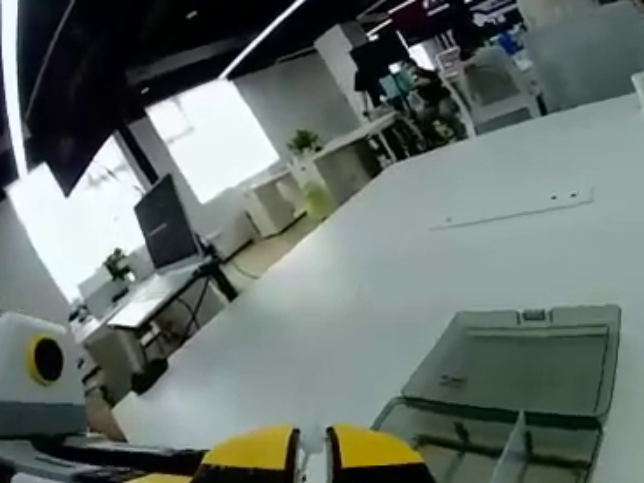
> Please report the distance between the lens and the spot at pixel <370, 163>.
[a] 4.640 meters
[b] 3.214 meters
a
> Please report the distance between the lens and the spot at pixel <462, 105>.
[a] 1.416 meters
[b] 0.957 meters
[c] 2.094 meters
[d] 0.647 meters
c
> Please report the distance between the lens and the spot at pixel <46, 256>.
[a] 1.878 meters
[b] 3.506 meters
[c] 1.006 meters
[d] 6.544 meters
b
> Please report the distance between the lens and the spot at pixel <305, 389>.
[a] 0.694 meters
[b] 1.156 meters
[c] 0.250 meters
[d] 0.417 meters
d
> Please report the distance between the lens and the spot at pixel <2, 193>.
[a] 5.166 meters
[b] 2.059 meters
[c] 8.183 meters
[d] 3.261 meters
d
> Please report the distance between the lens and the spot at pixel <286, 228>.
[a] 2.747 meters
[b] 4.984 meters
b
